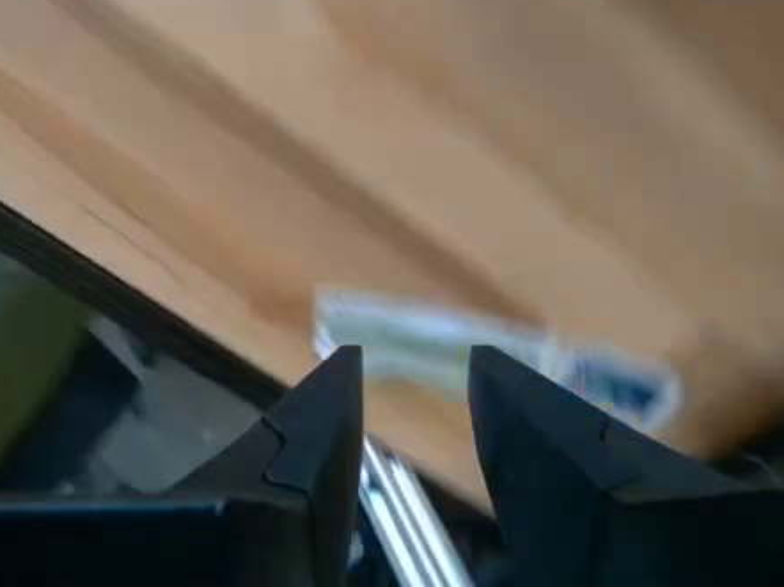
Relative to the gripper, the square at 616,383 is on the right.
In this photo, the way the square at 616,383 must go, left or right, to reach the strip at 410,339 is left.
